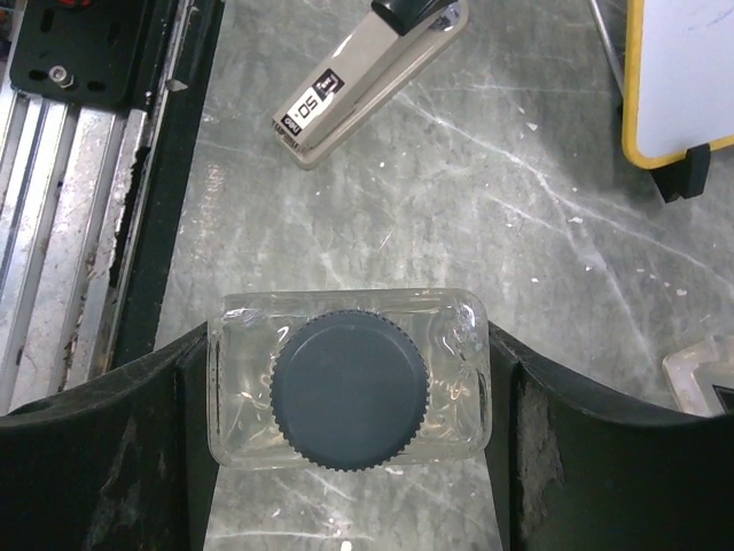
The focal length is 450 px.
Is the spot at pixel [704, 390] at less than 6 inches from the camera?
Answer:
No.
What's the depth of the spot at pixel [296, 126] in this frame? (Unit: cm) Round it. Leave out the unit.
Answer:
25
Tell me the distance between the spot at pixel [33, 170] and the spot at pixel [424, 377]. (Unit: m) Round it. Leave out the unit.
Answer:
0.30
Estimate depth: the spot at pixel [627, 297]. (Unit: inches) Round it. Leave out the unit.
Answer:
11
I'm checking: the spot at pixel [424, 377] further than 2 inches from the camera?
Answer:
Yes.
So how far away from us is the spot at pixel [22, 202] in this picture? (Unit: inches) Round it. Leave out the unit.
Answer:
11
